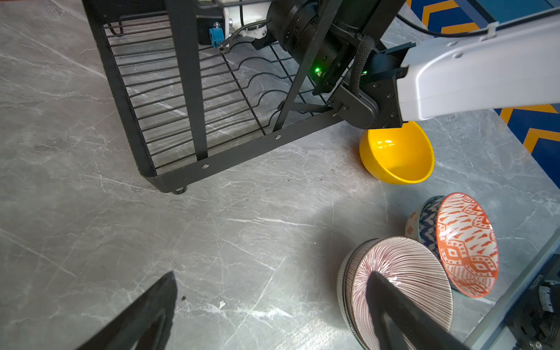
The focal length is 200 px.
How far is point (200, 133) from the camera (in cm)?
17.3
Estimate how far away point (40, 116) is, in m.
0.25
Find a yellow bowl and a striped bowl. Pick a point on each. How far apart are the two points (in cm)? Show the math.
Yellow bowl: pixel (395, 151), depth: about 33.7 cm
Striped bowl: pixel (397, 257), depth: about 24.0 cm
Gap across the image: about 14.3 cm
Depth gap = 33.7 - 24.0 = 9.7 cm
Distance = sqrt(gap across the image^2 + depth gap^2) = sqrt(14.3^2 + 9.7^2) = 17.3 cm
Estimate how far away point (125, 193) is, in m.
0.24
